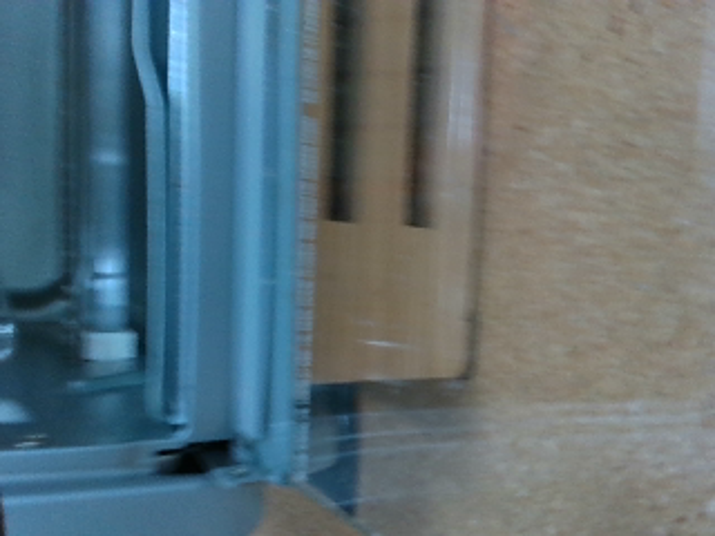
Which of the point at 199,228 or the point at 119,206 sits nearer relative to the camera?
the point at 199,228

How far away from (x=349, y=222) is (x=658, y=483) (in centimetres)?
9.6

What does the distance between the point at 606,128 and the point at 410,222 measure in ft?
0.188

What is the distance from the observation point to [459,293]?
20.1cm

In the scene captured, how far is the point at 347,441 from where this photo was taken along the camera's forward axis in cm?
27.4

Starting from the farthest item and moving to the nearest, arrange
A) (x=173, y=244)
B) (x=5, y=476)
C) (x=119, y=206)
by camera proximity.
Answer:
(x=119, y=206) > (x=173, y=244) > (x=5, y=476)

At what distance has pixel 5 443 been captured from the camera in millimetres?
157

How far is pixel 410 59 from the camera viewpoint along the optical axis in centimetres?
18.6

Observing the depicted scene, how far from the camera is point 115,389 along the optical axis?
215 mm

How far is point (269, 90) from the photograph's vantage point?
161 mm

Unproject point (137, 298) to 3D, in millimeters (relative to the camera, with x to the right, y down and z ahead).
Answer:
(-91, 12, 269)

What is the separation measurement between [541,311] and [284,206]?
0.073 meters

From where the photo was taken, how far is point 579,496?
0.553 ft

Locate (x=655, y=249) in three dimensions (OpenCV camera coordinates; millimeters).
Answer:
(62, -4, 149)

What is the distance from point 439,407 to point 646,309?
0.087 m

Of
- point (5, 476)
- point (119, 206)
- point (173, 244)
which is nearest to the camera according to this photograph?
point (5, 476)

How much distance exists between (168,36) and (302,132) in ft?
0.148

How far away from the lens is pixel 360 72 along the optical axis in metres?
0.180

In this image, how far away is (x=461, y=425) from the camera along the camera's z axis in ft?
0.687

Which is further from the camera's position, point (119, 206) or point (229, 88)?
point (119, 206)

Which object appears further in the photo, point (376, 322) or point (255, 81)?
point (376, 322)

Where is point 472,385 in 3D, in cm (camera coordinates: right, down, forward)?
(3.1, 3.5, 20.4)

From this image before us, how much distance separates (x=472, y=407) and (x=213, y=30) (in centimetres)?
12.7
